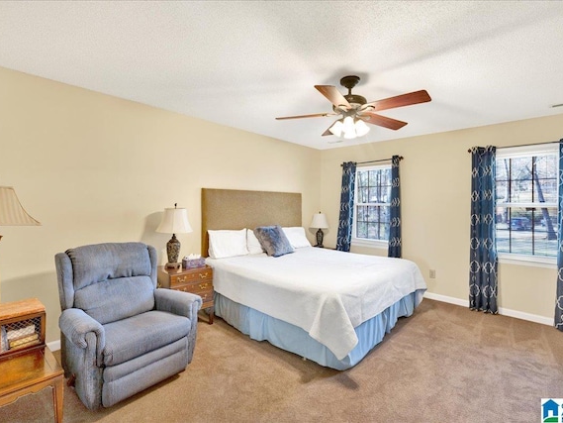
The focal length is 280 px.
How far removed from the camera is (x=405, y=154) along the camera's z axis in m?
4.58

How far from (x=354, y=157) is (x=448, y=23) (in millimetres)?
3470

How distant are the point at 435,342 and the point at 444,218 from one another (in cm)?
197

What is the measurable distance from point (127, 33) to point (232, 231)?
2.58 meters

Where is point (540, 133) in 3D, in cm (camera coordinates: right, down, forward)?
(320, -96, 344)

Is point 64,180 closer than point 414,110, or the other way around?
point 64,180

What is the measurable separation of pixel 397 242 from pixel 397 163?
1.26m

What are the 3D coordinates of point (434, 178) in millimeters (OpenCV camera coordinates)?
(2337, -496, 4278)

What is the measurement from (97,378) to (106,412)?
10.6 inches

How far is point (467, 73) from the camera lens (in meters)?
2.39

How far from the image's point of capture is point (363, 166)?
509 centimetres

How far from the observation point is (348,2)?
5.24 feet

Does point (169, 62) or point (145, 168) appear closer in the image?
point (169, 62)

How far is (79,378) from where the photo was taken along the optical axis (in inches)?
76.5

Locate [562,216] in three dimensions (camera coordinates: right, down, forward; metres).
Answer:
(3.25, 0.06, 3.21)

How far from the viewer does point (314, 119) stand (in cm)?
369

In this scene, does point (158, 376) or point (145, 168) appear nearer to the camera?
point (158, 376)

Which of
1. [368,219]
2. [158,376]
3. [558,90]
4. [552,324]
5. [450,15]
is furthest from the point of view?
[368,219]

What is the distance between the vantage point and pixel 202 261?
337cm

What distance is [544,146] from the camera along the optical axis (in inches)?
134

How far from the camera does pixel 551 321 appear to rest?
3.33m

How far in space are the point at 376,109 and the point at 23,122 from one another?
3.13m

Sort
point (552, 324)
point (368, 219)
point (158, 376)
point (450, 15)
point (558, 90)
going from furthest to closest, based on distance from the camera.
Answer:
point (368, 219)
point (552, 324)
point (558, 90)
point (158, 376)
point (450, 15)
